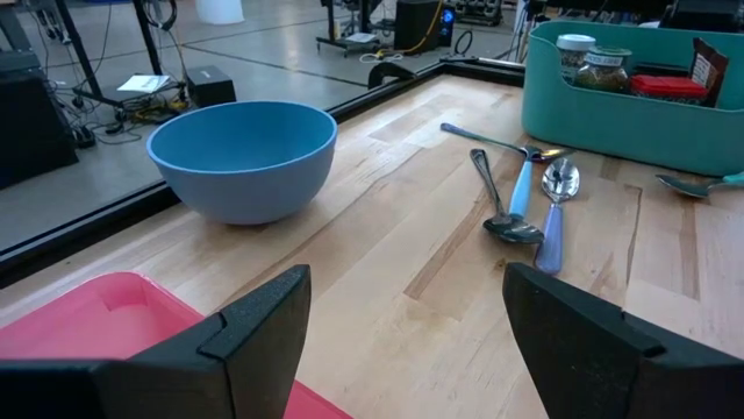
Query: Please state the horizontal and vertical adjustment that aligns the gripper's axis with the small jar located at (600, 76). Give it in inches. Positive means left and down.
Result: [-9.6, -2.2]
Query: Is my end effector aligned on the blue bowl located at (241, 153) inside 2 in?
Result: no
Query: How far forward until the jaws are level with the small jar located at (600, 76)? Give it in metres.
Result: 0.355
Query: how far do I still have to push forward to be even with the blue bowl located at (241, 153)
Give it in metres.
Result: 0.275
